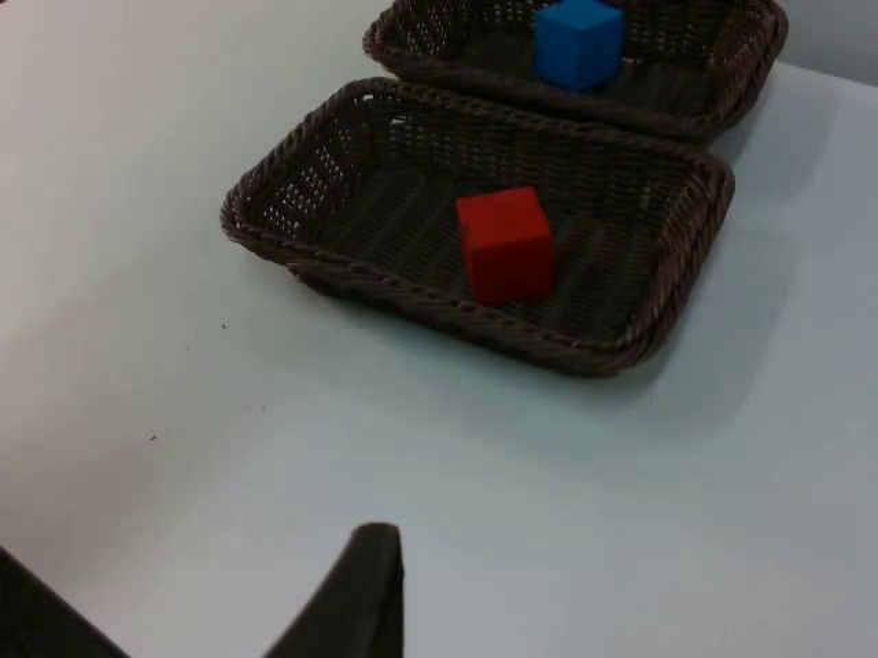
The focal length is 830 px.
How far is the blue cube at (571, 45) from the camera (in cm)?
63.9
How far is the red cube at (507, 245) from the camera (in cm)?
51.5
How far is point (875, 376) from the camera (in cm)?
48.8
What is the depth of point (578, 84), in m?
0.661
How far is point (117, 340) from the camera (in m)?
0.549
